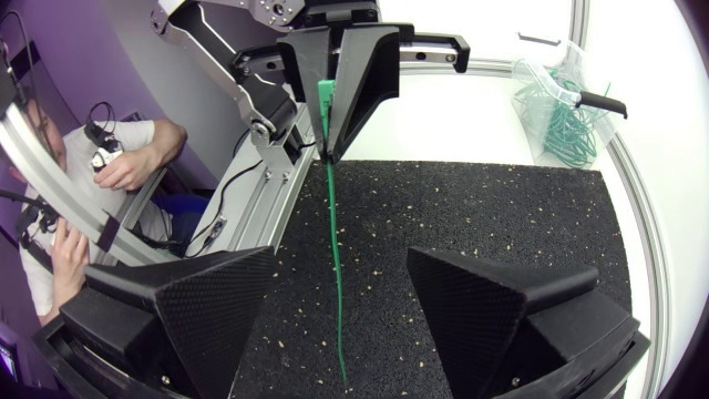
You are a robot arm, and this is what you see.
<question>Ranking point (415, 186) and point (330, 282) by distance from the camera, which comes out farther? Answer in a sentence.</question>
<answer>The more distant is point (415, 186).</answer>
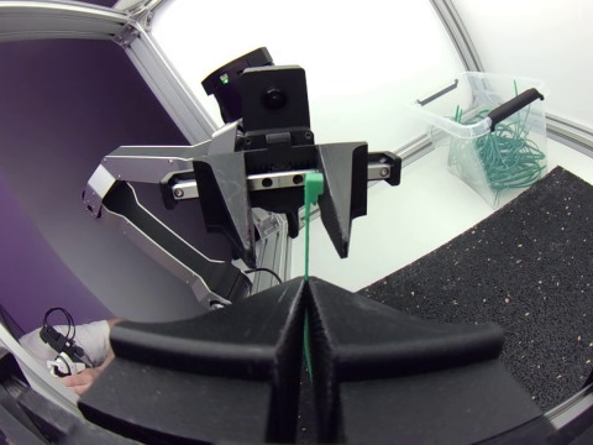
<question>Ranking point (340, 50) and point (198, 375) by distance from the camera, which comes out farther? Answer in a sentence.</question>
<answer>The more distant is point (340, 50).</answer>
